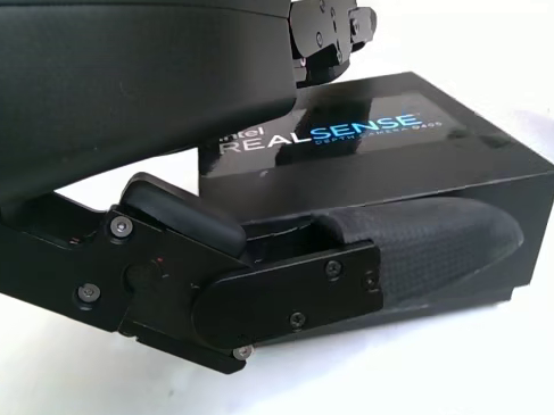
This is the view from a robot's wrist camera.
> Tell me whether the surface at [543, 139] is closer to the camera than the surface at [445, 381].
No
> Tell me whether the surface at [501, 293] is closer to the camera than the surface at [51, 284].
No
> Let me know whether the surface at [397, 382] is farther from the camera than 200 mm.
No
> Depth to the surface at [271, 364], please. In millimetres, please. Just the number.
144
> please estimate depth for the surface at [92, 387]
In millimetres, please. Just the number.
141
